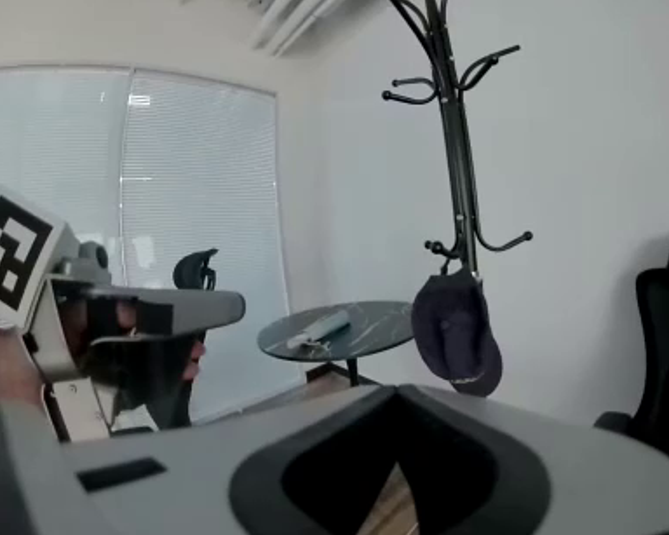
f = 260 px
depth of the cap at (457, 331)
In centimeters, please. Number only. 41
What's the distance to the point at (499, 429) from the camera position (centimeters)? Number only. 6
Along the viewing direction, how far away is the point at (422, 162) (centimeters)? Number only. 127
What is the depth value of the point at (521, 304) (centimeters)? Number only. 92
